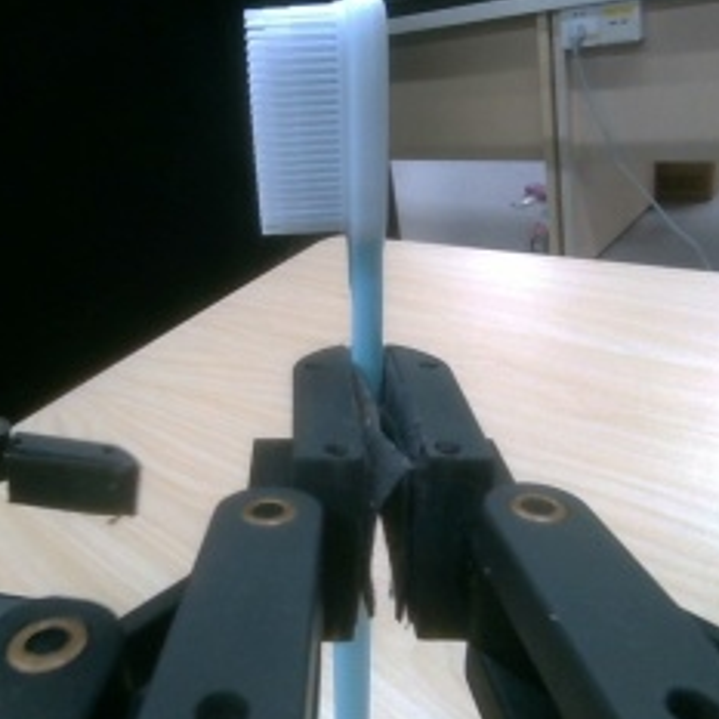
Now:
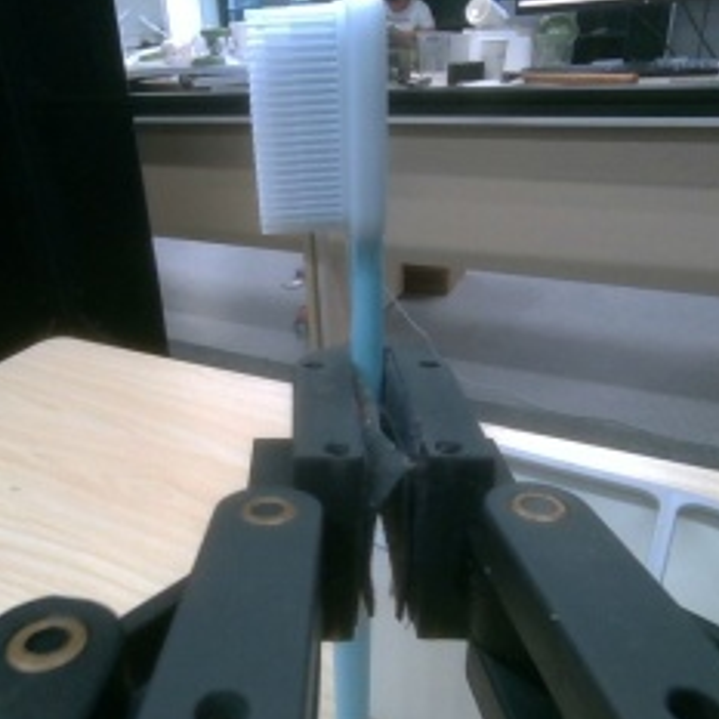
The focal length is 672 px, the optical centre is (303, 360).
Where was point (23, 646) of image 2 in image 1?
on the gripper
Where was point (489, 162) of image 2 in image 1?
out of view
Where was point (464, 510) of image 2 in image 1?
on the gripper
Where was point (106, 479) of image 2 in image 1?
hidden
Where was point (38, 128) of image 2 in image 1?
hidden
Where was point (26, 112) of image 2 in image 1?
hidden
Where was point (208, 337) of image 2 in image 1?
hidden
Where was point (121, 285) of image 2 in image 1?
hidden
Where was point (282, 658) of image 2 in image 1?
on the gripper
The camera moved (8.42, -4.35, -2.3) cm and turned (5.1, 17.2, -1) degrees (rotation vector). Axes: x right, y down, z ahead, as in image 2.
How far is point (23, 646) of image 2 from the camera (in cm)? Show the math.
Match in image 1: it moves with the camera, so can't triangulate
Depth ≈ 5.6 cm
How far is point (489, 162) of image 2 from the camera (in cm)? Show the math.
Match in image 1: out of view, so can't triangulate
Depth ≈ 149.9 cm
